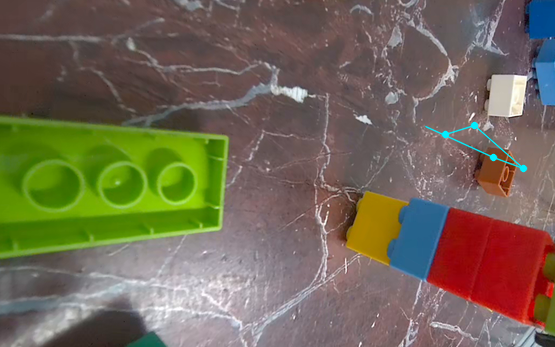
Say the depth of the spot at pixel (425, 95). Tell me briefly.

Estimated at 9.1 inches.

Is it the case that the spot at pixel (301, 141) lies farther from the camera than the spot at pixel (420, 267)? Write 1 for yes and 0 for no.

1

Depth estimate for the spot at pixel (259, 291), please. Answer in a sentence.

It's 6.7 inches away.

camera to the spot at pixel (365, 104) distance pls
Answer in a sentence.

Its depth is about 7.7 inches.

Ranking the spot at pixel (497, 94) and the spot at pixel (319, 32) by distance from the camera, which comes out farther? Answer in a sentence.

The spot at pixel (497, 94) is deeper.

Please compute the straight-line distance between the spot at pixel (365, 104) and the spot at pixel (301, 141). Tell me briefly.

approx 1.9 inches

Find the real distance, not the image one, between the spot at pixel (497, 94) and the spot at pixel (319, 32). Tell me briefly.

Roughly 7.9 inches.

